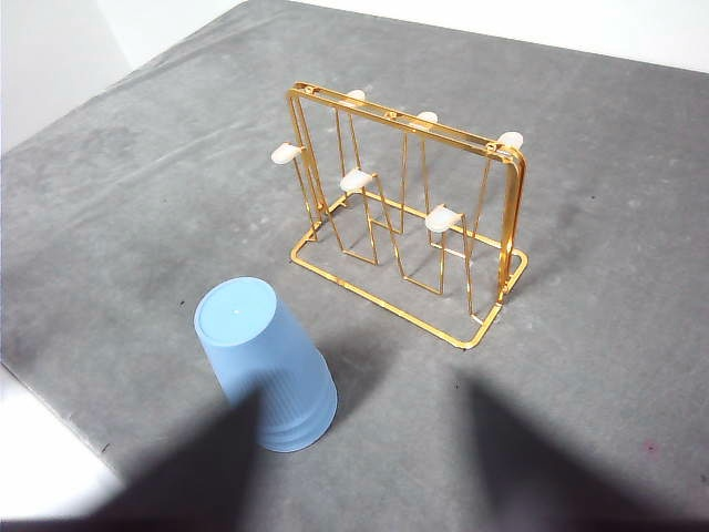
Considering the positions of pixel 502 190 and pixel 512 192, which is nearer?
pixel 512 192

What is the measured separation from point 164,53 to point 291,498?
842 millimetres

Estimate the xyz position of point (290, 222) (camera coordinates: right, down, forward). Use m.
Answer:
(-0.087, -0.050, 0.596)

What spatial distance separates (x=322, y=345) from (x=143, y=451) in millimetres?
391

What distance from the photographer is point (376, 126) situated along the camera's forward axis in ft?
2.279

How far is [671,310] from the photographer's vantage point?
17.77 inches

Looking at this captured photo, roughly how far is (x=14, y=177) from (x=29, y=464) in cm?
47.9

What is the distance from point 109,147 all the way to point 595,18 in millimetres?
729

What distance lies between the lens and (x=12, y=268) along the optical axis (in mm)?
611

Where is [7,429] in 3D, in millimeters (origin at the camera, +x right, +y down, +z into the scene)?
(-335, 156, 470)

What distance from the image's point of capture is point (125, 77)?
89.1 cm

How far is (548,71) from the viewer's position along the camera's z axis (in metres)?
0.717

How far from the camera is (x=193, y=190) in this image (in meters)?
0.661

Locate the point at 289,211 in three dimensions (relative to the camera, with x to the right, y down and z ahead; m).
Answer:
(-0.090, -0.065, 0.610)

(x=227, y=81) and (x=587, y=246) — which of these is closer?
(x=587, y=246)

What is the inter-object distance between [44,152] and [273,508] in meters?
0.670

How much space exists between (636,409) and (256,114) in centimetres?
62.1

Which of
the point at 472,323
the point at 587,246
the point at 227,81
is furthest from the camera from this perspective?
the point at 227,81

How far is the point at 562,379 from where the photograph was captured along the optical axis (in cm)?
42.5

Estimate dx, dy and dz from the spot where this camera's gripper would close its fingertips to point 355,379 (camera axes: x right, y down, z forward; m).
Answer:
(-0.009, 0.075, 0.329)

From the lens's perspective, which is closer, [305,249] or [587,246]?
[587,246]

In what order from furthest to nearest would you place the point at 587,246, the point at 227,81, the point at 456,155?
the point at 227,81 → the point at 456,155 → the point at 587,246

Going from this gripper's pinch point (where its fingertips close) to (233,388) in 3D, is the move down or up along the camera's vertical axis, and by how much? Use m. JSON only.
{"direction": "down", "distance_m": 0.044}

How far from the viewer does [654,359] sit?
0.425 m

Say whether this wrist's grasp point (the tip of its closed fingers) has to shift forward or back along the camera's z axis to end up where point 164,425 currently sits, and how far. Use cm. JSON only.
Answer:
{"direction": "back", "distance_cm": 2.5}

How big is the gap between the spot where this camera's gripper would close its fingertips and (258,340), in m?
0.142

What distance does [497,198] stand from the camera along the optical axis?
57.2 cm
